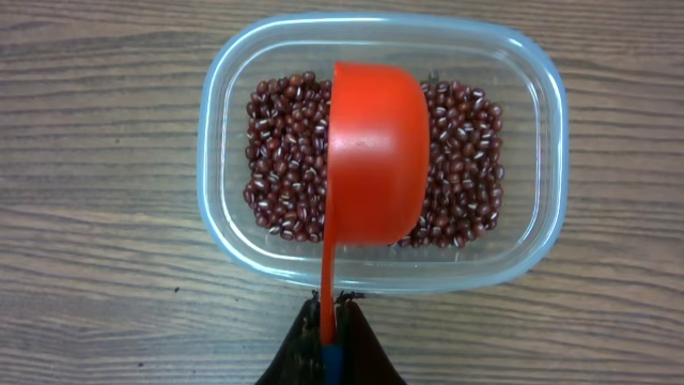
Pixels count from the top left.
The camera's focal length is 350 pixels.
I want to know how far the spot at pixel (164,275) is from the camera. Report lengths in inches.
I'd estimate 8.5 inches.
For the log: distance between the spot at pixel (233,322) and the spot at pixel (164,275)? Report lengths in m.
About 0.053 metres apart.
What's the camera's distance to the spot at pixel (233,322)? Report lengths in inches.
Estimated at 8.5 inches.
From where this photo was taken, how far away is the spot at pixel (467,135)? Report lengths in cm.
18.6 centimetres or so.
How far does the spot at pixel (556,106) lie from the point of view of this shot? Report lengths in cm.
14.8 centimetres.
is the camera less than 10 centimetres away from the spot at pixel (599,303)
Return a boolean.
False
